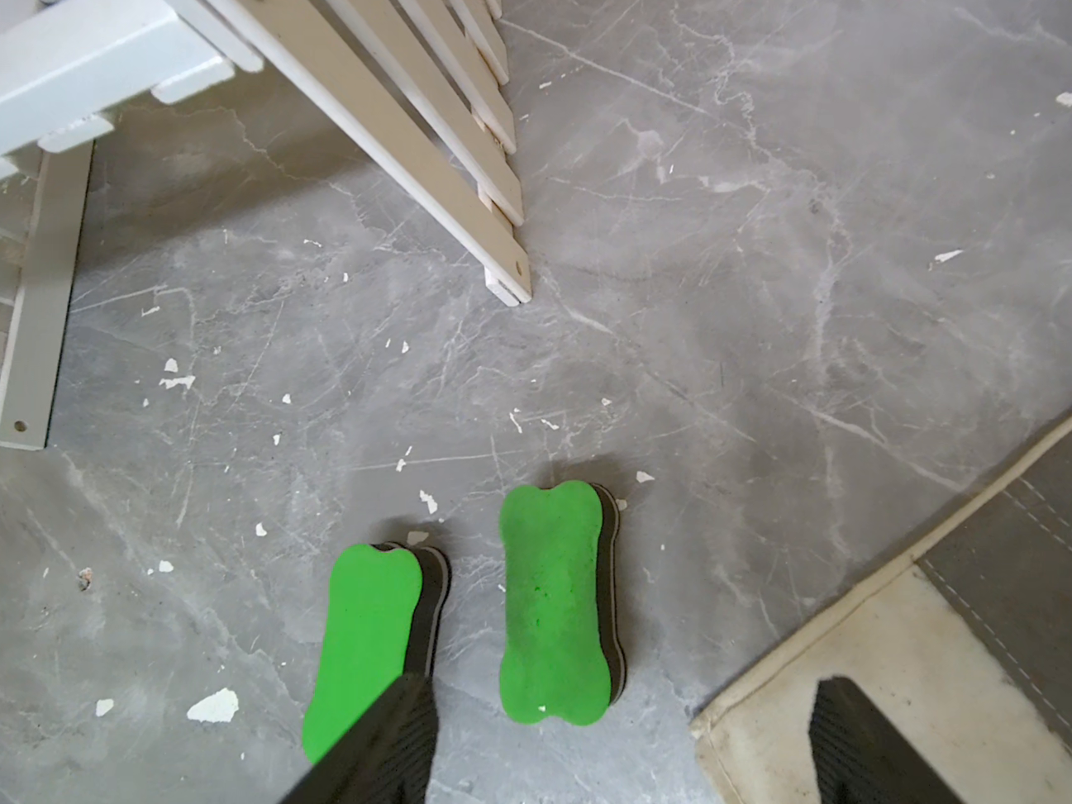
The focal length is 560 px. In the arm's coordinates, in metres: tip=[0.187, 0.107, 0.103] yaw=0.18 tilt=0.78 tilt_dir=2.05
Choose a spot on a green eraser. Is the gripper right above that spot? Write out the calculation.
Green eraser: at (565, 669)
Spot straight below the gripper: (700, 633)
Error right in the picture ≈ -0.040 m
Error up in the picture ≈ -0.010 m
Picture right, in the arm's axes = (cos(yaw), sin(yaw)) = (cos(0.18), sin(0.18)) = (0.984, 0.179)
Picture up, in the arm's axes = (-sin(yaw), cos(yaw)) = (-0.179, 0.984)
Move = error right · picture right + error up · picture up = -0.040 · (0.984, 0.179) + (-0.010) · (-0.179, 0.984) = (-0.038, -0.017) m
Goal = tip + move = (0.187, 0.107) + (-0.038, -0.017) = (0.149, 0.090) m
Length of the move = √((-0.038)² + (-0.017)²) = 0.042 m
Lined up (within 0.02 m)? 0.042 ≥ 0.02, so no
